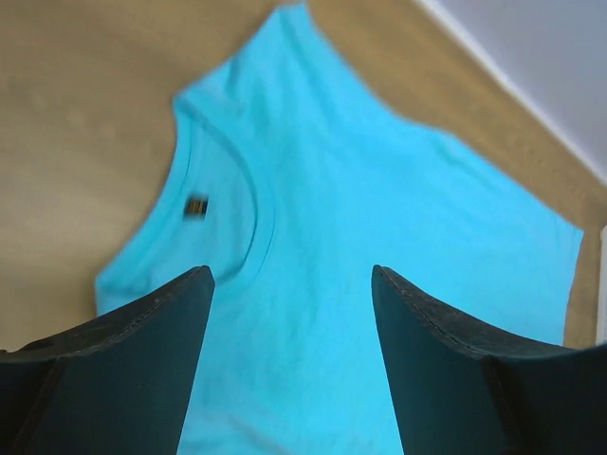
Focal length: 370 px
tool tip to the small dark label = 169 millimeters.
the t-shirt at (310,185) horizontal side vs hand = Right.
forward reach from the jaw tips to the t-shirt = 169 millimeters.
